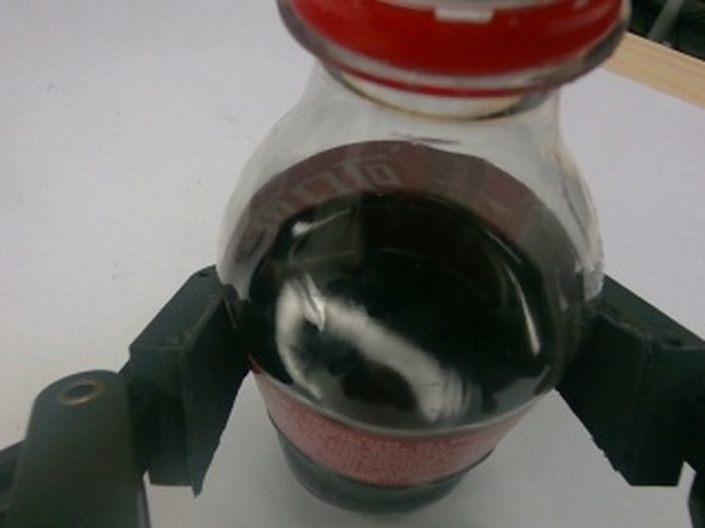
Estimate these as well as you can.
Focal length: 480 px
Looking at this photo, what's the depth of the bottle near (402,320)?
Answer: 2.7 inches
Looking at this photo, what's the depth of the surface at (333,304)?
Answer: 2.8 inches
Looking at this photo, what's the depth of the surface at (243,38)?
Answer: 12.0 inches
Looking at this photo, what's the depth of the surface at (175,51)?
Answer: 11.6 inches
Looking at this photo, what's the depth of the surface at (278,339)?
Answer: 2.9 inches
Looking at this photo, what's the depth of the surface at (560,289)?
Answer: 2.9 inches
